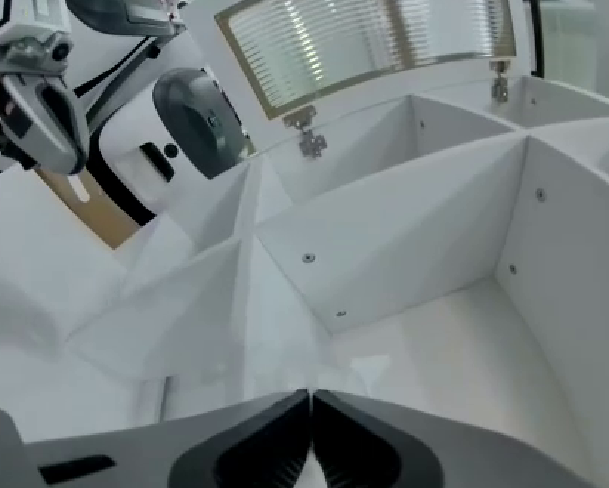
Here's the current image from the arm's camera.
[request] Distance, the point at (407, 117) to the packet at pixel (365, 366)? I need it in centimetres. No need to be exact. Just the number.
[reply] 49
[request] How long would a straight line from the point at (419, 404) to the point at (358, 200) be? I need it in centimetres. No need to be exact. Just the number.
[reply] 28
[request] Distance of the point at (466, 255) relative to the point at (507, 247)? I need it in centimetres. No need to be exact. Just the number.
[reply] 7
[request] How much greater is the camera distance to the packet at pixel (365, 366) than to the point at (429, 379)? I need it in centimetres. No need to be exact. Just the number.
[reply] 5
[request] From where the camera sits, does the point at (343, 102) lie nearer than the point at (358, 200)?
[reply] no
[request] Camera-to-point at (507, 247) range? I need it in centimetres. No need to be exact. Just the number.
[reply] 26
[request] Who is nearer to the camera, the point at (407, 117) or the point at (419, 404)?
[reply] point at (419, 404)
